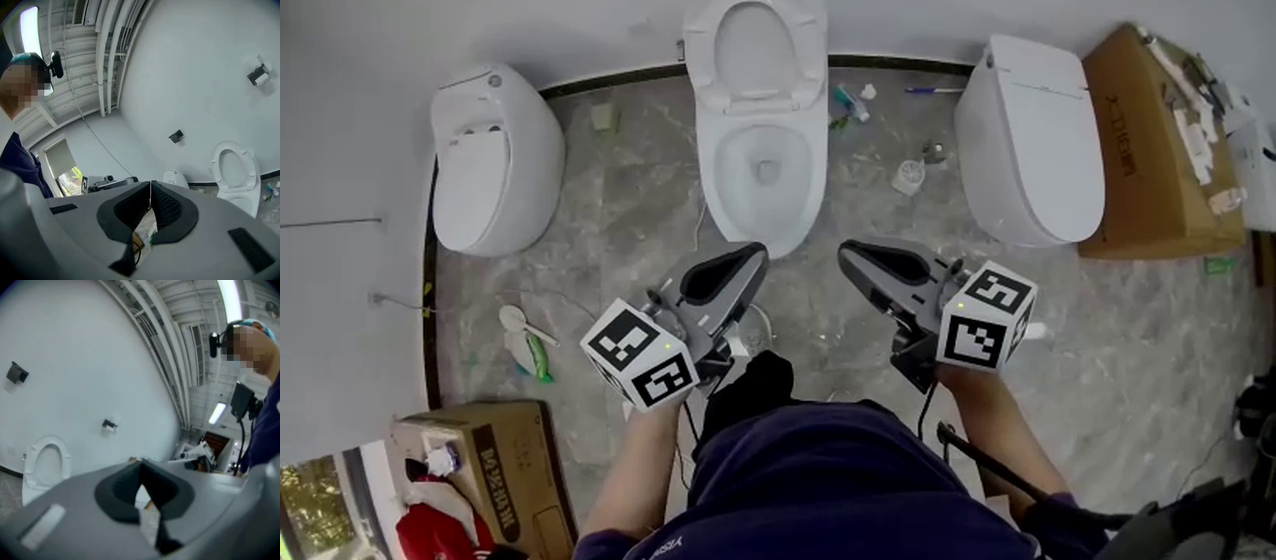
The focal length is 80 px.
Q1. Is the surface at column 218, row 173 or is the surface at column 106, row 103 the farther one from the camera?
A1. surface at column 106, row 103

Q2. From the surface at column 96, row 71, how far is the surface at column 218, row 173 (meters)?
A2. 2.37

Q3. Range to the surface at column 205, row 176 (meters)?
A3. 0.99

